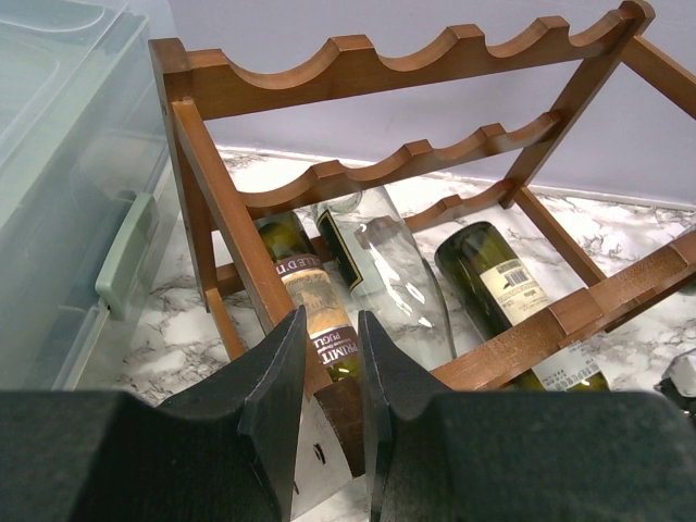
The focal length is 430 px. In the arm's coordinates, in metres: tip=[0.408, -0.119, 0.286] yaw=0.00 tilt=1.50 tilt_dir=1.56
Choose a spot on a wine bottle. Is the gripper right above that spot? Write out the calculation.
Wine bottle: at (498, 293)
Where the gripper would land: (321, 349)
Error right in the picture ~ 0.183 m
Error up in the picture ~ 0.141 m
Picture right, in the arm's axes = (cos(yaw), sin(yaw)) = (cos(0.00), sin(0.00)) = (1.000, 0.000)
Picture up, in the arm's axes = (-sin(yaw), cos(yaw)) = (0.000, 1.000)
Move = error right * picture right + error up * picture up = 0.183 * (1.000, 0.000) + 0.141 * (0.000, 1.000) = (0.183, 0.141) m
New position = tip + move = (0.408, -0.119) + (0.183, 0.141) = (0.591, 0.022) m
Distance to move = sqrt(0.183**2 + 0.141**2) = 0.231 m
Lined up (within 0.02 m)? 0.231 >= 0.02, so no
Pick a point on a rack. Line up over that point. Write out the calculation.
Rack: at (201, 86)
Where the gripper would land: (321, 349)
Error right in the picture ~ -0.075 m
Error up in the picture ~ 0.144 m
Picture right, in the arm's axes = (cos(yaw), sin(yaw)) = (cos(0.00), sin(0.00)) = (1.000, 0.000)
Picture up, in the arm's axes = (-sin(yaw), cos(yaw)) = (0.000, 1.000)
Move = error right * picture right + error up * picture up = -0.075 * (1.000, 0.000) + 0.144 * (0.000, 1.000) = (-0.075, 0.144) m
New position = tip + move = (0.408, -0.119) + (-0.075, 0.144) = (0.333, 0.025) m
Distance to move = sqrt((-0.075)**2 + 0.144**2) = 0.162 m
Lined up to begin with (within 0.02 m)? 0.162 >= 0.02, so no
